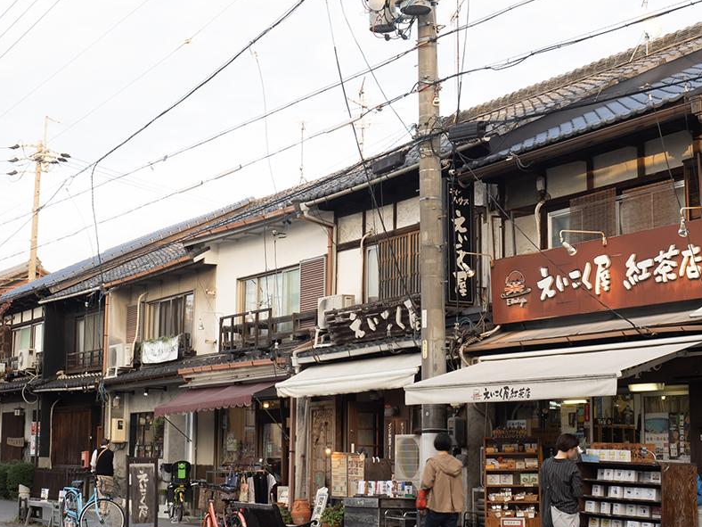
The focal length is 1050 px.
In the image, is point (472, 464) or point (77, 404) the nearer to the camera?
point (472, 464)

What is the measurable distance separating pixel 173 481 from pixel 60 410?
455 inches

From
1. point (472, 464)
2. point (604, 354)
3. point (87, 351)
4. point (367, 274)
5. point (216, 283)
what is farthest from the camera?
point (87, 351)

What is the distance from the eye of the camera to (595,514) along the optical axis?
1371 cm

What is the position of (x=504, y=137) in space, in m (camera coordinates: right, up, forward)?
(2.60, 2.13, 18.12)

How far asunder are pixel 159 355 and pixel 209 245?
369 centimetres

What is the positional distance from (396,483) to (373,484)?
43 cm

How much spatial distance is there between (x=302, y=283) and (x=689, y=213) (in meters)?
10.1

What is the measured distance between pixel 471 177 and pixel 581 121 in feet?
8.15

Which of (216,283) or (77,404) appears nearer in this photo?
(216,283)

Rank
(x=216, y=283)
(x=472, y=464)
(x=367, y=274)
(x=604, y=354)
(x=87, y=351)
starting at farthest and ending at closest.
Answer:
(x=87, y=351) → (x=216, y=283) → (x=367, y=274) → (x=472, y=464) → (x=604, y=354)

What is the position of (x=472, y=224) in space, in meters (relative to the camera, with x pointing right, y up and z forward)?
(2.12, 0.68, 18.61)

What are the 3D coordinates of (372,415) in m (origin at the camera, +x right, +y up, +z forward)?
(0.44, -3.06, 21.22)

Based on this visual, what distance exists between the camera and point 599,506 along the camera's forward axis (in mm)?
13647

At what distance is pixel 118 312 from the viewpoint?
1236 inches

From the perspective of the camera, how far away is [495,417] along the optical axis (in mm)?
17820

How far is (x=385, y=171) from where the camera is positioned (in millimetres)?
20194

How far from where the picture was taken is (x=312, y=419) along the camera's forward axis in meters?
22.3

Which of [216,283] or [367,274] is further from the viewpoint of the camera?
[216,283]

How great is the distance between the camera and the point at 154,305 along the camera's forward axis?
30.4m

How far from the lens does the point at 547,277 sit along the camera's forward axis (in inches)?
657

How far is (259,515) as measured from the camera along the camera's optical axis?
14298 mm

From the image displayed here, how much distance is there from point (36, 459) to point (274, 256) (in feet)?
52.6
